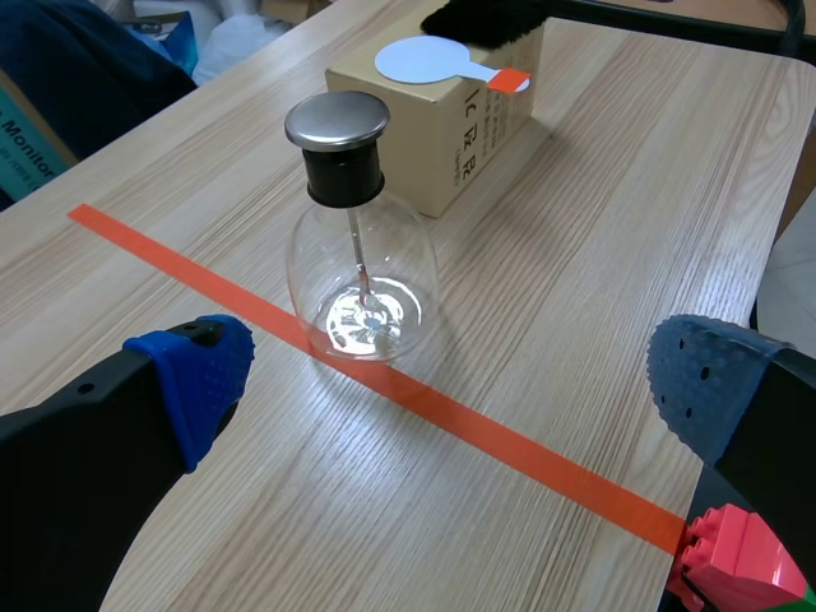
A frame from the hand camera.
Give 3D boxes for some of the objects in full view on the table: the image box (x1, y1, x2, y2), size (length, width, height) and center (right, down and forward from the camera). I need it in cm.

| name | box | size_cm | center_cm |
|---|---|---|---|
| clear glass bottle | [284, 92, 439, 361] | [8.2, 5.6, 15.4] | [-2.9, -3.0, 28.5] |

